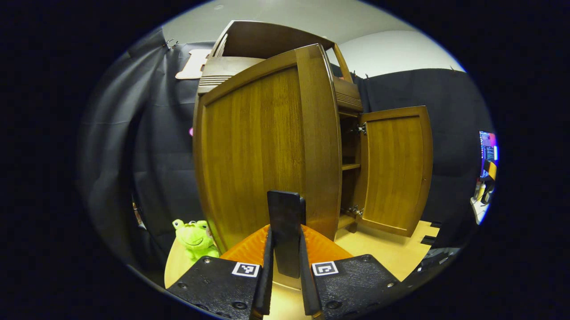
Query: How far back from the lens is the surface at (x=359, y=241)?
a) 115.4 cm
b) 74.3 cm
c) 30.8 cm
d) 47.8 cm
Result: d
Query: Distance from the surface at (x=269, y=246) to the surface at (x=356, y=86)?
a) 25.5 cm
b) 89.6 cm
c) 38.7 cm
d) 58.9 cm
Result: d
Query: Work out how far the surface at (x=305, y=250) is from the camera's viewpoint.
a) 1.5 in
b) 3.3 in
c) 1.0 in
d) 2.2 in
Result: b
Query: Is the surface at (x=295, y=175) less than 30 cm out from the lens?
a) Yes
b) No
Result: a
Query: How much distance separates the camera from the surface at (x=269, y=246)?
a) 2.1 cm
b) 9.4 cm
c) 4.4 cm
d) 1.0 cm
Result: b
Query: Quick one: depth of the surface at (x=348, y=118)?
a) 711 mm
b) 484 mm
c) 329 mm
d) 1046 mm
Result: b
